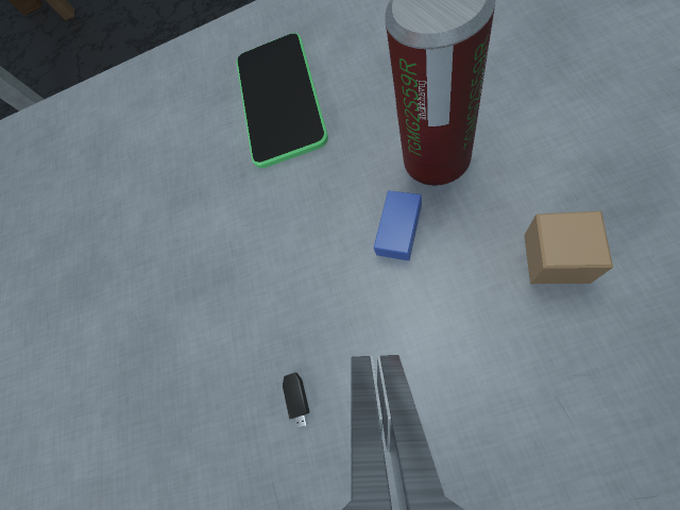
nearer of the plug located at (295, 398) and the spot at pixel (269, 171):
the plug located at (295, 398)
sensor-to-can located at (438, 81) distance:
0.190 metres
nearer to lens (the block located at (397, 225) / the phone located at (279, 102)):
the block
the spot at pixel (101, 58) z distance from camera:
2.091 metres
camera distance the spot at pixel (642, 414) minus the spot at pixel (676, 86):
-0.063 metres
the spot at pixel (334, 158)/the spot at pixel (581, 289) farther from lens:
the spot at pixel (334, 158)
